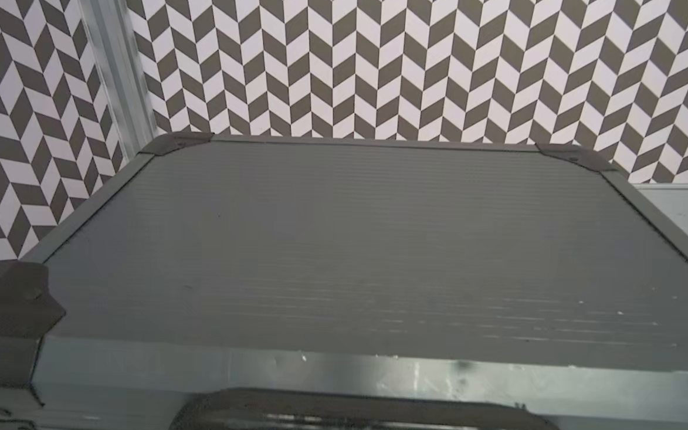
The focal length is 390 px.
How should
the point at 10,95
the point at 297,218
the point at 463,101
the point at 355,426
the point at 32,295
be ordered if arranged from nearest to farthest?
the point at 355,426 → the point at 32,295 → the point at 297,218 → the point at 10,95 → the point at 463,101

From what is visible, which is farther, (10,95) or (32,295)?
(10,95)

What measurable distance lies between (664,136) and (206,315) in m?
0.572

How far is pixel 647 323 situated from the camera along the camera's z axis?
6.25 inches

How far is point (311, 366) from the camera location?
134 millimetres

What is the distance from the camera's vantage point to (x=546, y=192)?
237mm

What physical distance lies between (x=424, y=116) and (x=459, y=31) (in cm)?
9.4

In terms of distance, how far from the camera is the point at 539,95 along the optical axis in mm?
473

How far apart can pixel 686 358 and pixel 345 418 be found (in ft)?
0.395

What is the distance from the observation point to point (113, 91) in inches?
17.54

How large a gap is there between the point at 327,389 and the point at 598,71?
482 millimetres

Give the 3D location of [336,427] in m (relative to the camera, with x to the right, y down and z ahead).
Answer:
(-0.003, 0.055, 0.111)

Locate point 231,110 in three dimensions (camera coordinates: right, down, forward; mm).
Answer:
(-144, -125, 486)

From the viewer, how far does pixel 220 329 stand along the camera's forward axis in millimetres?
145

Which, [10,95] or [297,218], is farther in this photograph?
[10,95]

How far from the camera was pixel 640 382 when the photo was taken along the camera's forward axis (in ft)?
0.455

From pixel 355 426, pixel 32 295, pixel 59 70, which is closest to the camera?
pixel 355 426

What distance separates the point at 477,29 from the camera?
1.447ft

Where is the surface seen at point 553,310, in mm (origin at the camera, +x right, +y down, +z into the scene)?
(80, 34, 162)

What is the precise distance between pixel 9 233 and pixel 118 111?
0.643ft

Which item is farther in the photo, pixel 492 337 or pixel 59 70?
pixel 59 70

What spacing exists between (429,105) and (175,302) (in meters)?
0.403

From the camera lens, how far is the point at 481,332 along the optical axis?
0.493 feet
